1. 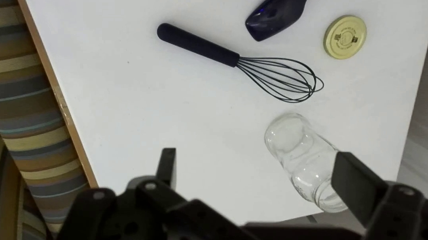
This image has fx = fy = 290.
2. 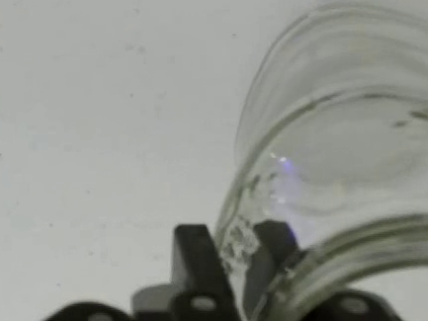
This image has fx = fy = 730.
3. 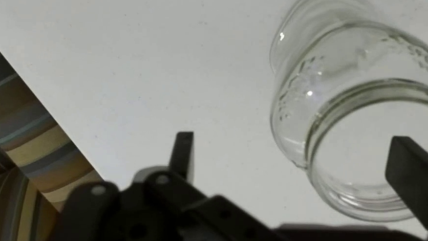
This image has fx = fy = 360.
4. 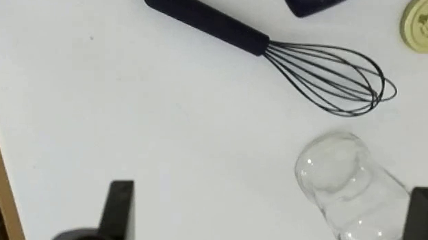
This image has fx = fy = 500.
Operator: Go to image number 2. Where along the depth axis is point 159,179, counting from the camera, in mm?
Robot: 299 mm
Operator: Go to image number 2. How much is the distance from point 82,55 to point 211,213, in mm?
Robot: 84 mm
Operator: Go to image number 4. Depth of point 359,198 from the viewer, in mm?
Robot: 468 mm
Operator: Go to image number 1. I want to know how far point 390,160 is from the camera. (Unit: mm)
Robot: 616 mm
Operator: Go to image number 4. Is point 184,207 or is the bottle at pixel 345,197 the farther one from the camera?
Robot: point 184,207
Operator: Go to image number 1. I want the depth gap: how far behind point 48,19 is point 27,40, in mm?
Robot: 63 mm
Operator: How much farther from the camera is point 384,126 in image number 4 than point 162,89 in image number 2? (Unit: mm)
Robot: 288 mm
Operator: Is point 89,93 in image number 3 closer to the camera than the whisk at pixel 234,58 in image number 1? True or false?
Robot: true
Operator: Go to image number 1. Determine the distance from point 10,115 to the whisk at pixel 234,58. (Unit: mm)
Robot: 379 mm
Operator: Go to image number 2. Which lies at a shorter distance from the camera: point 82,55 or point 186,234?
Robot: point 186,234
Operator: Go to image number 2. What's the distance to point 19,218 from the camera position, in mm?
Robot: 310 mm
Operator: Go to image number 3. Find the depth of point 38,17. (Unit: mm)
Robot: 309 mm
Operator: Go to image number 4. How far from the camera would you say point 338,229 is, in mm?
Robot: 464 mm
